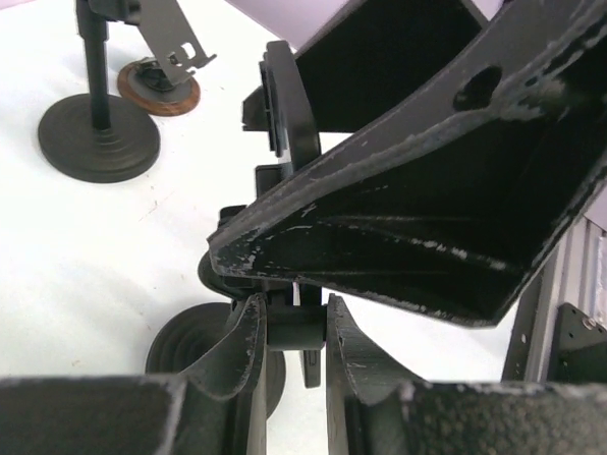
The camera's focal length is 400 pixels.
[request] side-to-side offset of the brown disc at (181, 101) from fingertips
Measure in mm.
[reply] Left by 142 millimeters
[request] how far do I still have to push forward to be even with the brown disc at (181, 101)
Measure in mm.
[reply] Roughly 346 millimeters
